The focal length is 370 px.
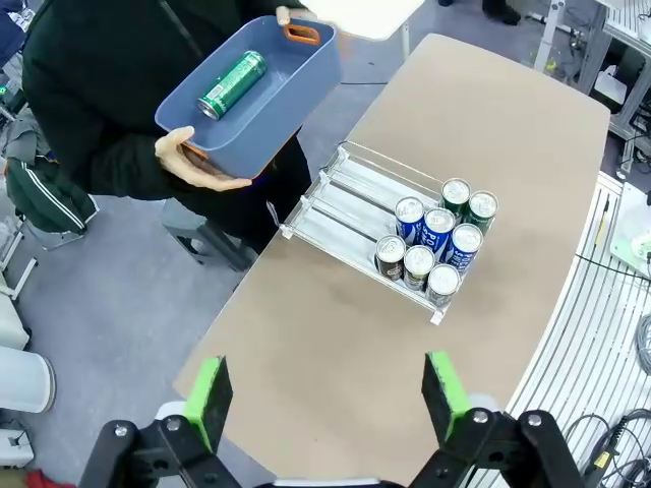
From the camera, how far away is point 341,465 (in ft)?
1.976

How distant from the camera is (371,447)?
606 millimetres

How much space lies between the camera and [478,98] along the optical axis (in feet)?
2.734

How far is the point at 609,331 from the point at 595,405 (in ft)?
0.599

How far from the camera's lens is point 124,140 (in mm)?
563

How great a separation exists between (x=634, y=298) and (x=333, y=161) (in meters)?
0.854

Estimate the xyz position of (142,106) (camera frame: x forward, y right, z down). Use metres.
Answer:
(0.544, -0.318, -0.242)

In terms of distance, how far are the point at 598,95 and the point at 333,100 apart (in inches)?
62.36

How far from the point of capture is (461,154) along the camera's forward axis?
78.5 cm

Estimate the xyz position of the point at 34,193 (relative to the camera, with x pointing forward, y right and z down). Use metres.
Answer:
(1.525, -1.598, -0.288)

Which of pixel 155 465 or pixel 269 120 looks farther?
pixel 269 120

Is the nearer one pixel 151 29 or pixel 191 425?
pixel 191 425

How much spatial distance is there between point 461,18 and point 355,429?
2732 mm

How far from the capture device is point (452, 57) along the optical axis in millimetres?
898

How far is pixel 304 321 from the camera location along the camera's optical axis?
2.353 ft

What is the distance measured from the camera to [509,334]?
2.067 feet

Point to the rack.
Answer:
[381,234]

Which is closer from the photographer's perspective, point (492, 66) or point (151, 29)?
point (151, 29)
